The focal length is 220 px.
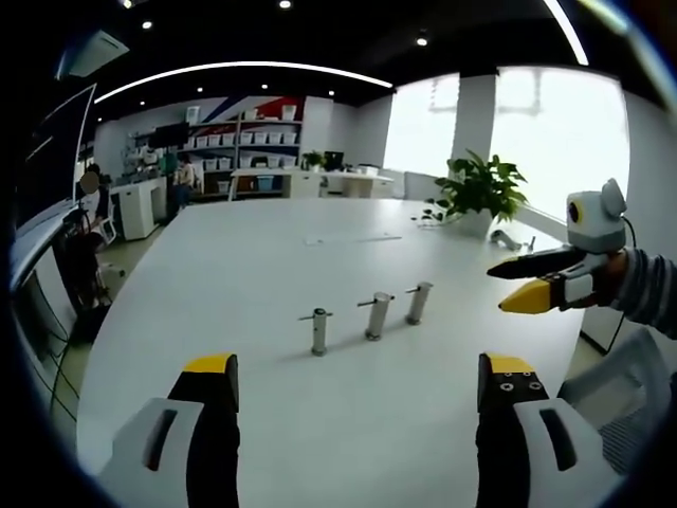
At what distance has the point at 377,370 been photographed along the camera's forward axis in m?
0.232

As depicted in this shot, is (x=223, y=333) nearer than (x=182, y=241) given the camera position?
Yes

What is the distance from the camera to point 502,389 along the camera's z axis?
0.062 m

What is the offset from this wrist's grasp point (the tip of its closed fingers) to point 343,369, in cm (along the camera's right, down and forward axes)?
(-1.5, 6.5, 11.4)

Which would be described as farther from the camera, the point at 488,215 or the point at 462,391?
the point at 488,215

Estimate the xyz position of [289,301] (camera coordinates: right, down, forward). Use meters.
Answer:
(-0.099, 0.064, 0.333)

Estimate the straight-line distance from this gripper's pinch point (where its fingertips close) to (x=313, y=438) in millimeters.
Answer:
112

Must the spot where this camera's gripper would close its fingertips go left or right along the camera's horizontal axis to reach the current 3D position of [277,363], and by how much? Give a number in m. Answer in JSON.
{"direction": "left", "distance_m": 0.089}

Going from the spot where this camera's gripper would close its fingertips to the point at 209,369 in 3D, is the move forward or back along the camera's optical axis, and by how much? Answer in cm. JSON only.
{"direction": "back", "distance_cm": 4.1}

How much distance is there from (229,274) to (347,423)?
1.090 feet

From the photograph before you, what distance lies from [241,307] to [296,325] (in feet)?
0.302

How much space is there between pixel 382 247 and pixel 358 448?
0.485m

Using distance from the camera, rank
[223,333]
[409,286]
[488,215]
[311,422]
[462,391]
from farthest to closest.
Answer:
[488,215]
[409,286]
[223,333]
[462,391]
[311,422]

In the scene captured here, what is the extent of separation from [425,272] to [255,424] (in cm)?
42.8

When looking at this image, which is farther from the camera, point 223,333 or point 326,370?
point 223,333

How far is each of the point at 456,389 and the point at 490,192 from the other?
789mm

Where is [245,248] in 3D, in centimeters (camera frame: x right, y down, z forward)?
(-25.2, -2.6, 48.5)

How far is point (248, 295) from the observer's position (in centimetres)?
32.8

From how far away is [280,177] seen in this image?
14.715 feet

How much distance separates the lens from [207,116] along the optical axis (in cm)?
377.9

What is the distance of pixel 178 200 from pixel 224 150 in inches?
75.34

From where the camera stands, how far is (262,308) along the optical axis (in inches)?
12.06

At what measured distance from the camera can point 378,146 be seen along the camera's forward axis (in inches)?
180.12

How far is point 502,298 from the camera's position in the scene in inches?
15.64

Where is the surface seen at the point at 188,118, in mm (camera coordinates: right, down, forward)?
(-3820, -3282, 3351)

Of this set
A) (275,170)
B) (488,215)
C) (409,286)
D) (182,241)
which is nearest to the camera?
(409,286)

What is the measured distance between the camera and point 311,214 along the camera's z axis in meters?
0.814
